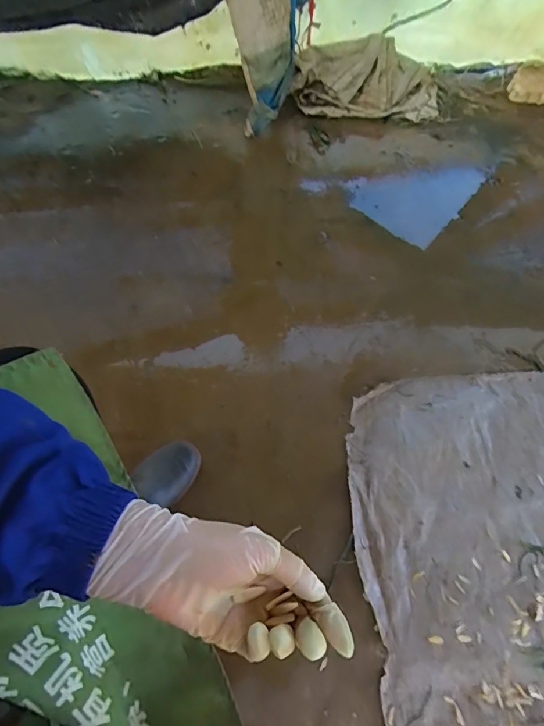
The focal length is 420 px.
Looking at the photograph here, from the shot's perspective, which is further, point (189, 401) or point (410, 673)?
point (189, 401)

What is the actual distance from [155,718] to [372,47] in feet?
4.535

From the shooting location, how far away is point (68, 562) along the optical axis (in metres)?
0.243

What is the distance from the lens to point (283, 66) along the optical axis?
100.0 centimetres

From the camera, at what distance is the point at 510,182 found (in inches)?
42.74

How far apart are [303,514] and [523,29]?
1404 mm

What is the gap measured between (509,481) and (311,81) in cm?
108.8

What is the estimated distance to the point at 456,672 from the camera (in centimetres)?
61.0

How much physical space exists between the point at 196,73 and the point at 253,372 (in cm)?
88.7

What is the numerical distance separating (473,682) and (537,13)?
1524 millimetres

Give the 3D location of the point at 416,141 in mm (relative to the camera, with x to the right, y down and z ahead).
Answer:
(393, -603, 1143)

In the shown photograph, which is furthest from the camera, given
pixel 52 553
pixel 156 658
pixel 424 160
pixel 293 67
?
pixel 424 160

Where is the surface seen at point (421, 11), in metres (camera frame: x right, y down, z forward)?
(0.378, -0.886, 1.061)

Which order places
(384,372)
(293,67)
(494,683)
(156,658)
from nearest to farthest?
(156,658), (494,683), (384,372), (293,67)

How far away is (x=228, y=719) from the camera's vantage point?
34.2 cm

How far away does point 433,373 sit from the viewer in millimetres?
840

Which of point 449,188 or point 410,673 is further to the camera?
point 449,188

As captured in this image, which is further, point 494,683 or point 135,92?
point 135,92

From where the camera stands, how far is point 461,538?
697mm

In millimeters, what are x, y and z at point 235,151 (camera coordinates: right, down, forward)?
(-100, -574, 1141)

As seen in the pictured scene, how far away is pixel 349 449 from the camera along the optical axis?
0.738m

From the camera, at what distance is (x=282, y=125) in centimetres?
112.7

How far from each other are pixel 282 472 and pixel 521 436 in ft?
1.459
